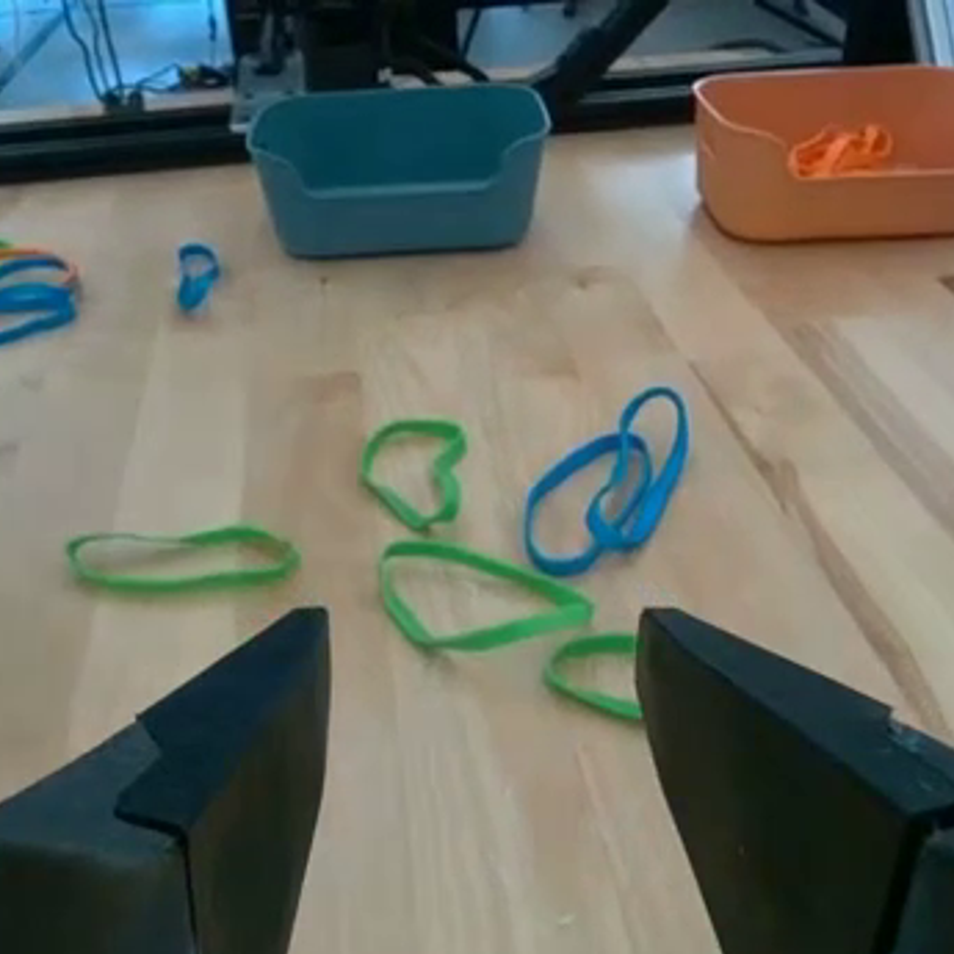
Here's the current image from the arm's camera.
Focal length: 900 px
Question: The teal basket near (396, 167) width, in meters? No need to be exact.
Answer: 0.14

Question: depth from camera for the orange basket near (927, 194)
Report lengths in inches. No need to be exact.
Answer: 17

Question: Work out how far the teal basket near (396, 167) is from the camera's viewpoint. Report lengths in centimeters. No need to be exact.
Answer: 53

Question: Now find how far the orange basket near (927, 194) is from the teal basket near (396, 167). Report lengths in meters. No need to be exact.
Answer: 0.28

